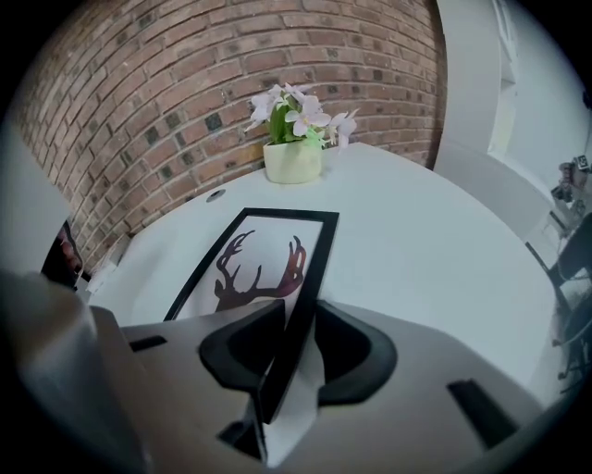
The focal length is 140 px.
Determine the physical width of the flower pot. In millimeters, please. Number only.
73

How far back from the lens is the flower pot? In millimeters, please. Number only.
239

